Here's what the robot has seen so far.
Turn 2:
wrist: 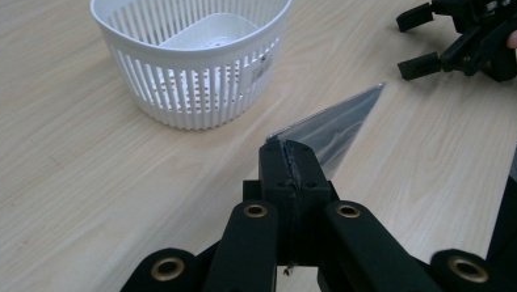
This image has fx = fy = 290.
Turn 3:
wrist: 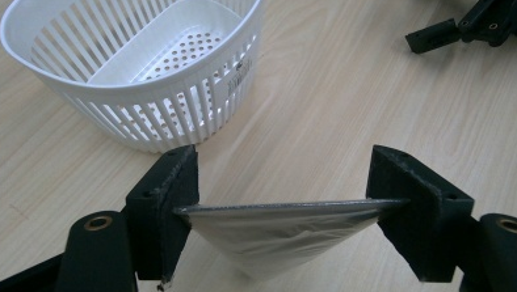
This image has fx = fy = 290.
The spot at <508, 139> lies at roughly 250 mm from the camera.
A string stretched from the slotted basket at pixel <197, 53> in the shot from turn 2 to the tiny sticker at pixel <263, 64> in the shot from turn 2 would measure 70 mm.
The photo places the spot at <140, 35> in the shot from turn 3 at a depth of 241 mm.
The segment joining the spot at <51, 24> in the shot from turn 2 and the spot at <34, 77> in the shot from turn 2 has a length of 84 mm.
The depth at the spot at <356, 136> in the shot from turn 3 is 245 mm.
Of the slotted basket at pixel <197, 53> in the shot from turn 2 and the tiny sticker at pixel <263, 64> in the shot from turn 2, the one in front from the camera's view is the slotted basket.
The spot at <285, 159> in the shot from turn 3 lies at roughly 233 mm from the camera.
